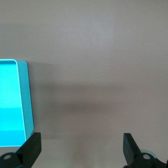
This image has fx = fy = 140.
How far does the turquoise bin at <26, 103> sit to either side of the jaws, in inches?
9.5 inches to the left, roughly.

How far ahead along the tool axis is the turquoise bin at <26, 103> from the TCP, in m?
About 0.363 meters.

